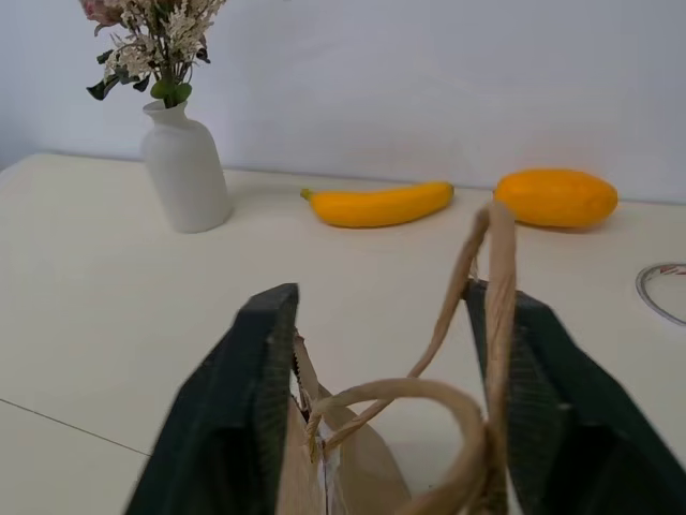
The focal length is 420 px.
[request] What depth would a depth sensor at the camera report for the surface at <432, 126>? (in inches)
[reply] about 20 inches
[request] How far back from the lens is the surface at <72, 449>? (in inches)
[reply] about 11 inches
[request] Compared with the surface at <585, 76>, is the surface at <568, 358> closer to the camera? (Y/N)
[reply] Y
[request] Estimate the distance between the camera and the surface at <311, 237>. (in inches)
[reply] about 19 inches
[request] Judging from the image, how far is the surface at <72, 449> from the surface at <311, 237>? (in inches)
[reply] about 11 inches
